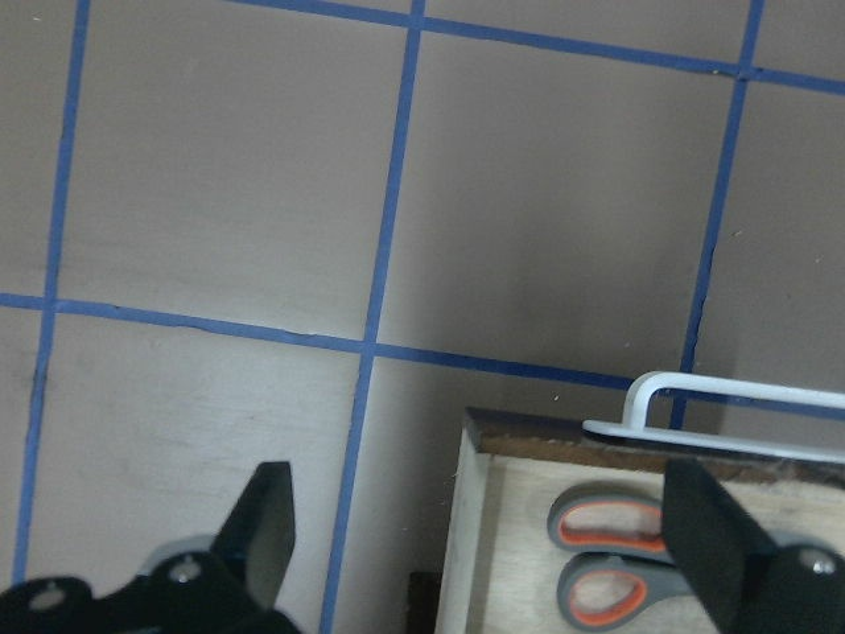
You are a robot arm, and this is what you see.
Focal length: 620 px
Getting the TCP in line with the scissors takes 0.091 metres right and 0.144 metres down.
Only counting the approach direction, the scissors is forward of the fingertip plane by 0.165 metres.
